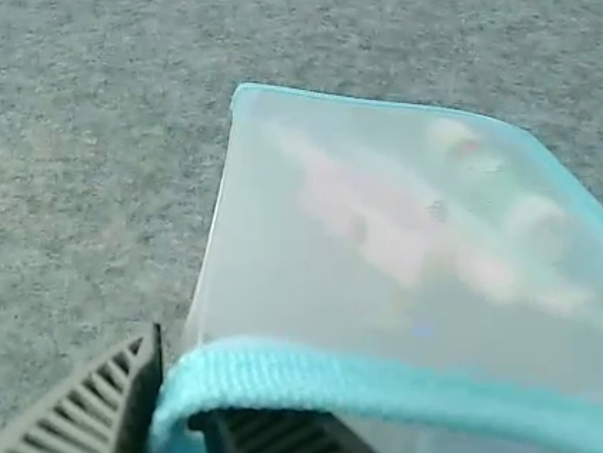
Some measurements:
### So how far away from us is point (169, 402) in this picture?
~10.8 centimetres

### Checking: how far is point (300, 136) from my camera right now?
~25.4 centimetres

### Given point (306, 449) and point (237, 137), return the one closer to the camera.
Point (306, 449)

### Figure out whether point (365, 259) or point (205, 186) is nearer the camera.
Point (365, 259)

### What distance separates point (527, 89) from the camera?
~29.8 centimetres

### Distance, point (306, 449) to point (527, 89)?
~24.5 centimetres

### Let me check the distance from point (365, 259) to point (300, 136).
~6.6 centimetres

